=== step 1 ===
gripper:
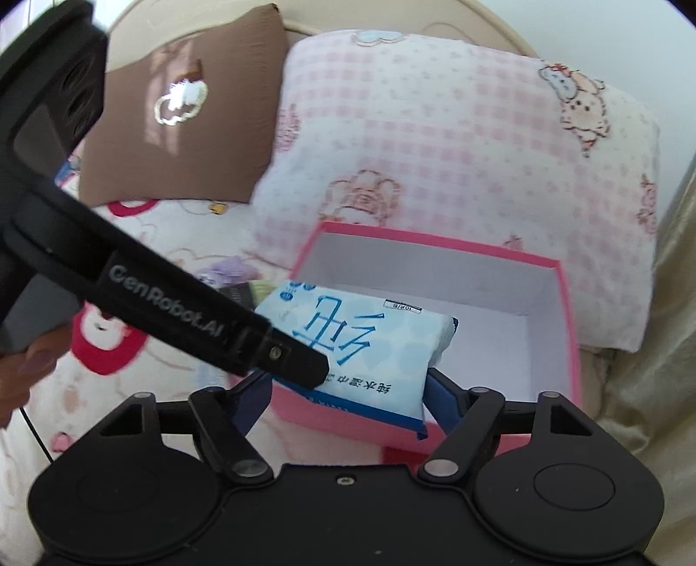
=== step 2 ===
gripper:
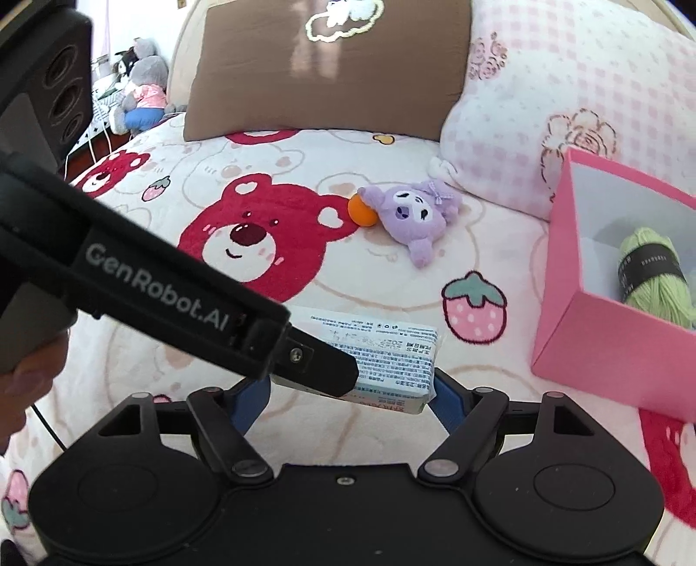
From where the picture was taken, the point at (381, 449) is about 204 mm away.
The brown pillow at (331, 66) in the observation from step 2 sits 429 mm from the camera.
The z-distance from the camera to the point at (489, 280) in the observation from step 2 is 291 mm.
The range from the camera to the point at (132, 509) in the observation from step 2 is 37 mm.
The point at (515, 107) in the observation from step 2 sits 308 mm from the camera.
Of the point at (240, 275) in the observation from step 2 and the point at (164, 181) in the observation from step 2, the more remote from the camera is the point at (164, 181) in the observation from step 2.
